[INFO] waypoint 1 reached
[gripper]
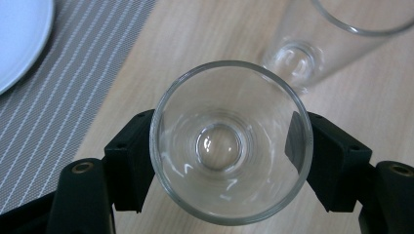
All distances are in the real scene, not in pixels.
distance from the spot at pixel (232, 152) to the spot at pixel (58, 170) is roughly 16.4 centimetres
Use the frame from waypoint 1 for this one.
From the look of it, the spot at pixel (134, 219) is 18.9 centimetres from the camera.
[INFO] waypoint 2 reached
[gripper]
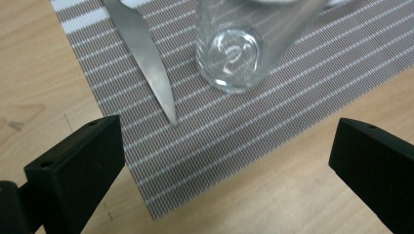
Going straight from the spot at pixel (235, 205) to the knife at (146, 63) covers 11.9 centimetres.
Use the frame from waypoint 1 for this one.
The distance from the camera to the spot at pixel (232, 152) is 17.7 centimetres.
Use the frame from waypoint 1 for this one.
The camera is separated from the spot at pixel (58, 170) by 19.8 centimetres.
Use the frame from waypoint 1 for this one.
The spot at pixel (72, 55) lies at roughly 21.8 centimetres from the camera.
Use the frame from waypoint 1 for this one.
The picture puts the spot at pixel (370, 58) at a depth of 20.8 centimetres.
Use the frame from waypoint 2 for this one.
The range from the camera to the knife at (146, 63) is 15.7 centimetres.
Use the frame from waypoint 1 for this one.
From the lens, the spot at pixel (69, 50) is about 21.9 centimetres away.
